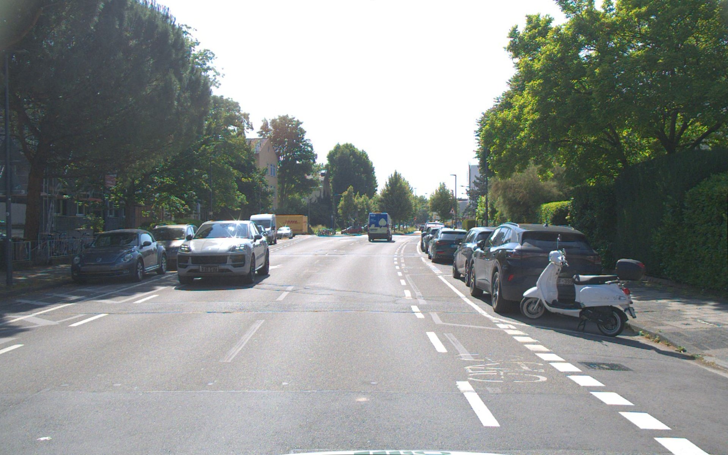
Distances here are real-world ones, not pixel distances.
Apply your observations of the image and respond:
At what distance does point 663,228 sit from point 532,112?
6.04 metres

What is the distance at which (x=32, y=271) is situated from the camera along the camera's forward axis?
20.7 metres

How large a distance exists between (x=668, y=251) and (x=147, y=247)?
47.8 ft

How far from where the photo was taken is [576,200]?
21.3 meters

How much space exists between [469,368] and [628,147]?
15.0 meters

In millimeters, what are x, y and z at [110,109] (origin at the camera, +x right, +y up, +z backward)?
(-8608, 3615, -20329)

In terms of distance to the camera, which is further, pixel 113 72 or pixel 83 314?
pixel 113 72

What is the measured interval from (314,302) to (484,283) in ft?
11.7

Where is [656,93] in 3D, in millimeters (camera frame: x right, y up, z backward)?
(7401, 3210, -15824)

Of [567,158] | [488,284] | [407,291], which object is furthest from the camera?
[567,158]

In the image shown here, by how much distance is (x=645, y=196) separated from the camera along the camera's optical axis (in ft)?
53.7

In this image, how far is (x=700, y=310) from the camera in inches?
433

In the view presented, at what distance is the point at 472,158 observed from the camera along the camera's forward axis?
3986 cm

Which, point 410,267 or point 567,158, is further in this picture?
point 410,267

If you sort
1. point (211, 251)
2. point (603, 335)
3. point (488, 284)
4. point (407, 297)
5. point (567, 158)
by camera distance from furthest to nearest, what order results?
point (567, 158)
point (211, 251)
point (407, 297)
point (488, 284)
point (603, 335)

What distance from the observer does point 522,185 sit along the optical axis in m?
29.1

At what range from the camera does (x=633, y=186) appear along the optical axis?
1709 cm

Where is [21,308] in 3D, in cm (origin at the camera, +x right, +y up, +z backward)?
(-680, -157, -1193)

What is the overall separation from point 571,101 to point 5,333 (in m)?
14.5

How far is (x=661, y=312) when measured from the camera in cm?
1106

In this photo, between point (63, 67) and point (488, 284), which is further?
point (63, 67)

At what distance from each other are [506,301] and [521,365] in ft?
14.2

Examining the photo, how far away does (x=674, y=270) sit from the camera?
14.6 m
